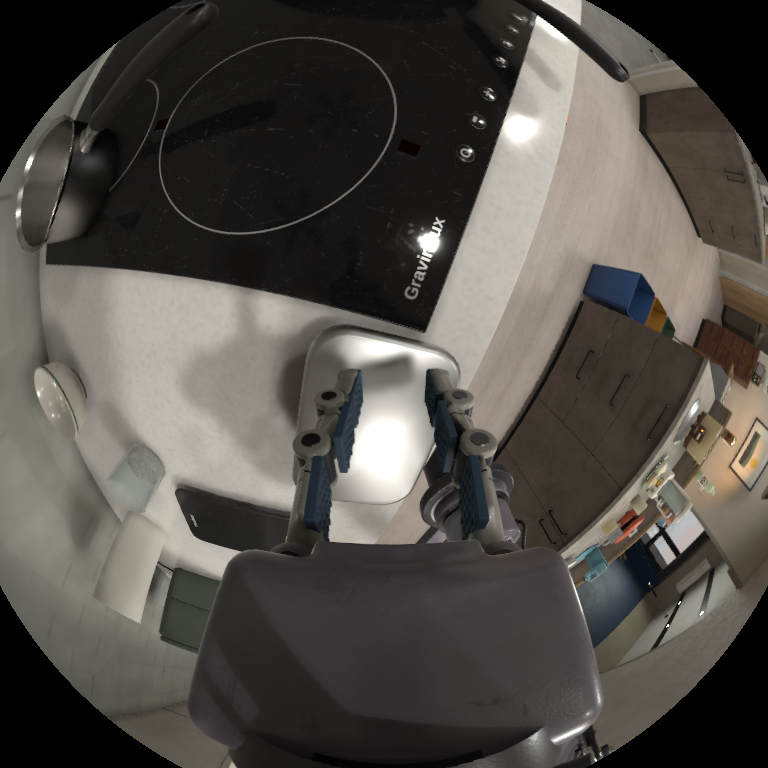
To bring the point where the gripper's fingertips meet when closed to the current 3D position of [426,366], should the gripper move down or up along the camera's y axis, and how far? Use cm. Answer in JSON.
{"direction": "up", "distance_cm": 2.2}

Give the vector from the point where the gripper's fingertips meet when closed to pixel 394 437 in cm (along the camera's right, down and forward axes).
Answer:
(0.3, 3.4, 7.0)

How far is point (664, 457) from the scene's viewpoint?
2.132 feet

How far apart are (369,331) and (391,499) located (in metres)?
0.17

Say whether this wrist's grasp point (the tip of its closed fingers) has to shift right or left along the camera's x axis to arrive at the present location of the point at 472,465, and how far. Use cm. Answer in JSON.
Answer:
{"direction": "right", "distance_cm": 2.5}

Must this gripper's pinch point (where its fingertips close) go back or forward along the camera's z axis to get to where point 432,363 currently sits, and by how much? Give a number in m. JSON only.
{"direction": "forward", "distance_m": 0.046}

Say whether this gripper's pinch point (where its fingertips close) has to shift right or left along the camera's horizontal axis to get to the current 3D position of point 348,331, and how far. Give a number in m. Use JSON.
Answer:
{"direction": "left", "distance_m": 0.029}

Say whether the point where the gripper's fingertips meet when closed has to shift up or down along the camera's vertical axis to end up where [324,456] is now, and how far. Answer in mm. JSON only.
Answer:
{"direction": "down", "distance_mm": 17}

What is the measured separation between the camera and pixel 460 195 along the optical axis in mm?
167

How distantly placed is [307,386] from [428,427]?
0.332 feet

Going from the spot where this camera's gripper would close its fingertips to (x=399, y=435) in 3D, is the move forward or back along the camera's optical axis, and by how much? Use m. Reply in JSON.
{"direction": "forward", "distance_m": 0.069}

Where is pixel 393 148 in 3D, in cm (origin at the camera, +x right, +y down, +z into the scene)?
(0.7, -18.1, 14.3)

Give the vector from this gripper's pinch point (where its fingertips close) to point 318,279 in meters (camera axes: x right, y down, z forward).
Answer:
(-0.057, -0.092, 0.051)

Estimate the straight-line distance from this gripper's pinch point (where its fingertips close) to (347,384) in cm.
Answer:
2.7

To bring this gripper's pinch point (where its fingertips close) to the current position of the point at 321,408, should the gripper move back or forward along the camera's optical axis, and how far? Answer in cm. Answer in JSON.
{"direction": "back", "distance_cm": 2.1}

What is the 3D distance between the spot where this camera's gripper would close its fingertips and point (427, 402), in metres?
0.02

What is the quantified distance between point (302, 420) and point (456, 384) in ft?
0.40

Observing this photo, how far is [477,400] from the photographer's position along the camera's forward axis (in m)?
1.43

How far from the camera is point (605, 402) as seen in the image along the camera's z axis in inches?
36.08

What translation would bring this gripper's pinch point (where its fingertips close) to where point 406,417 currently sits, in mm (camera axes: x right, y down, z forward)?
(12, 17, 63)
